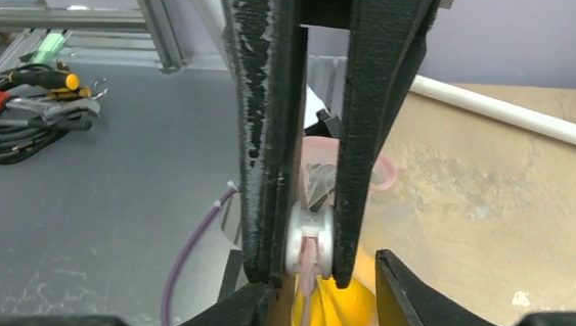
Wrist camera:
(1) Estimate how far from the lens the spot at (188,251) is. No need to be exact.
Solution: Approximately 50 cm
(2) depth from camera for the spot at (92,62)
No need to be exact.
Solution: Approximately 76 cm
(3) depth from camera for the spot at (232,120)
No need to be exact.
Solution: Approximately 63 cm
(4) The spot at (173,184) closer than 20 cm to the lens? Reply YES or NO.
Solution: NO
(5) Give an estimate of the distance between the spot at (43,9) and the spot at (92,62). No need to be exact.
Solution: Approximately 29 cm
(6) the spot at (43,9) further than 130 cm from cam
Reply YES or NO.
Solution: NO
